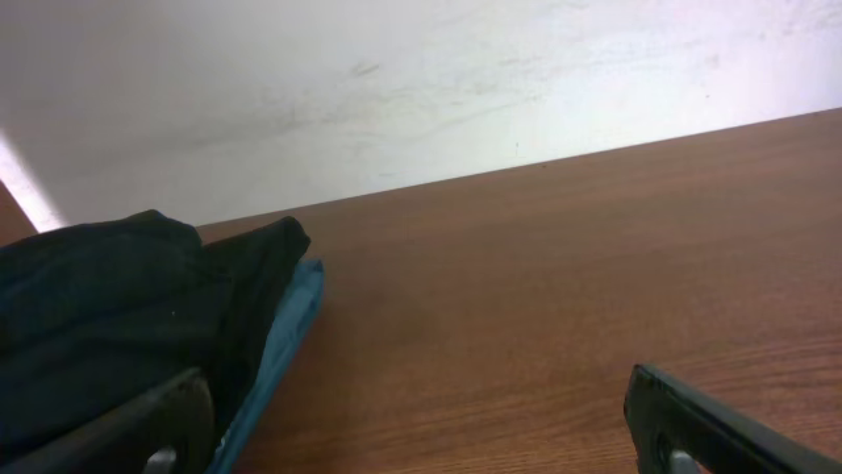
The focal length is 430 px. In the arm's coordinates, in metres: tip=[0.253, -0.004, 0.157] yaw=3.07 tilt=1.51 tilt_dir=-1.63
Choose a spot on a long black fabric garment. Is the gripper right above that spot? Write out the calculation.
Long black fabric garment: at (133, 304)
Spot straight below the gripper: below the image
Gap right in the image ≈ -0.153 m
Gap up in the image ≈ 0.101 m
Image right, in the arm's axes = (cos(yaw), sin(yaw)) = (cos(3.07), sin(3.07)) = (-0.997, 0.072)
Image up, in the arm's axes = (-sin(yaw), cos(yaw)) = (-0.072, -0.997)
Move = gap right × image right + gap up × image up = -0.153 × (-0.997, 0.072) + 0.101 × (-0.072, -0.997) = (0.145, -0.112) m
Goal = tip + move = (0.253, -0.004) + (0.145, -0.112) = (0.398, -0.116) m
Distance to move = √(0.145² + (-0.112)²) = 0.183 m
Lined up (within 0.02 m)? 0.183 ≥ 0.02, so no
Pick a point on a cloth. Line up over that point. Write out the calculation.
Cloth: at (296, 311)
Spot straight below the gripper: below the image
Gap right in the image ≈ -0.137 m
Gap up in the image ≈ 0.227 m
Image right, in the arm's axes = (cos(yaw), sin(yaw)) = (cos(3.07), sin(3.07)) = (-0.997, 0.072)
Image up, in the arm's axes = (-sin(yaw), cos(yaw)) = (-0.072, -0.997)
Move = gap right × image right + gap up × image up = -0.137 × (-0.997, 0.072) + 0.227 × (-0.072, -0.997) = (0.120, -0.236) m
Goal = tip + move = (0.253, -0.004) + (0.120, -0.236) = (0.373, -0.240) m
Distance to move = √(0.120² + (-0.236)²) = 0.265 m
Lined up already (within 0.02 m)? 0.265 ≥ 0.02, so no
